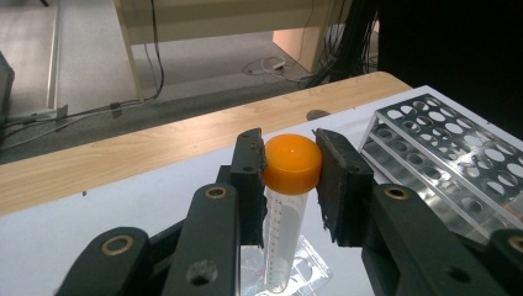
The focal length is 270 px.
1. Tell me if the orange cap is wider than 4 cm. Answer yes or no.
no
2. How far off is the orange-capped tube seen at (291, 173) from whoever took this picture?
8 cm
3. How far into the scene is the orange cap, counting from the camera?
9 cm
